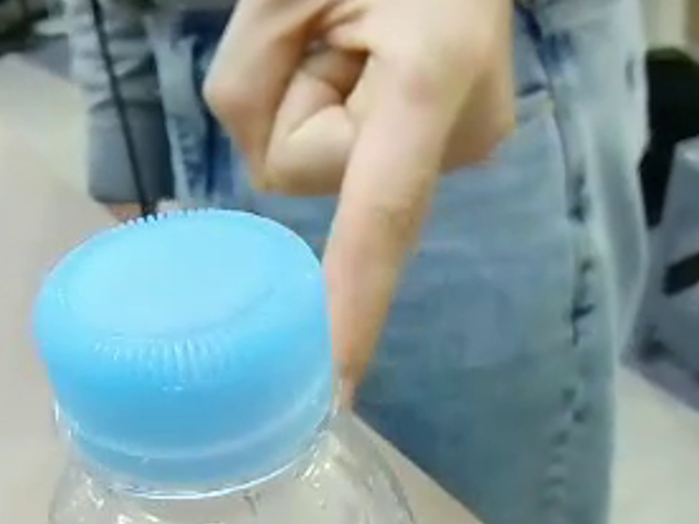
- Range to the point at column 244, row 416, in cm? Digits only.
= 9.2
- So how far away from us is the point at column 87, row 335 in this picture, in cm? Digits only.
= 9.1
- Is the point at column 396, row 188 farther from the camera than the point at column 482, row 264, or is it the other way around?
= point at column 482, row 264
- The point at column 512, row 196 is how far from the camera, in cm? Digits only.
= 42.1
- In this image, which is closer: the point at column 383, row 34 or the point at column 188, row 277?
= point at column 188, row 277
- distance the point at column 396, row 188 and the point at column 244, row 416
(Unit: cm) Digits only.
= 12.7
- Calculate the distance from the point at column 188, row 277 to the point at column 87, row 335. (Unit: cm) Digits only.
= 1.3
